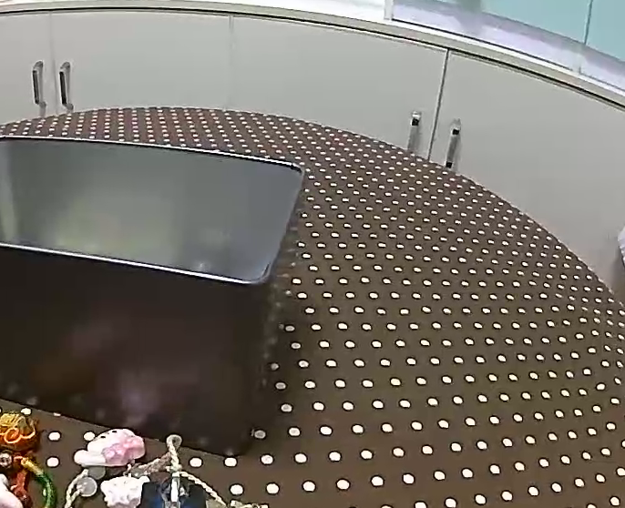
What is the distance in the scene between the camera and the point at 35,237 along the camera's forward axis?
150mm

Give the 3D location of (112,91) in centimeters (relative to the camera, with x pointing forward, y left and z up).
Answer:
(103.5, 37.3, 33.3)

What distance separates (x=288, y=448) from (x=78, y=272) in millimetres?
90

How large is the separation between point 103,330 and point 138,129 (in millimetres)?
323

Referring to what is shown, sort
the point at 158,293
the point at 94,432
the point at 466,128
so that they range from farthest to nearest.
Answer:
the point at 466,128 → the point at 94,432 → the point at 158,293

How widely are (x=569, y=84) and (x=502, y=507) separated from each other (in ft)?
2.86

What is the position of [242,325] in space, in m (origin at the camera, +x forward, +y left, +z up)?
(0.148, 0.018, -0.019)

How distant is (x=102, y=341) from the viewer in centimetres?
15.6

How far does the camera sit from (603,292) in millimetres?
323

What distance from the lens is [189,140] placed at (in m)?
0.43

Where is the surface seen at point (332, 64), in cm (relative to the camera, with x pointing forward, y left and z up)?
(94.0, -4.7, 32.7)

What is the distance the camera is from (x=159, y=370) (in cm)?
15.9

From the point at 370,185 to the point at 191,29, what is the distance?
707 mm

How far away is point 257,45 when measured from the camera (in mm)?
947

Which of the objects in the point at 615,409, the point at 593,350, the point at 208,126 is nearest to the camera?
the point at 615,409

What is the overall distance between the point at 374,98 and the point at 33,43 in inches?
26.81

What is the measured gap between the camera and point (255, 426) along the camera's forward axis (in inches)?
7.37

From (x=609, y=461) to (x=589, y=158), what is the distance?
0.84 meters

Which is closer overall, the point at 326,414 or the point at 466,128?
the point at 326,414

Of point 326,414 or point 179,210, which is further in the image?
point 326,414

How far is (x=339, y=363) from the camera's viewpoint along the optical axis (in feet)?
0.74

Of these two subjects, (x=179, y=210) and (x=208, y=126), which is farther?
(x=208, y=126)

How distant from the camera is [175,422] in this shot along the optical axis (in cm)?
16.9
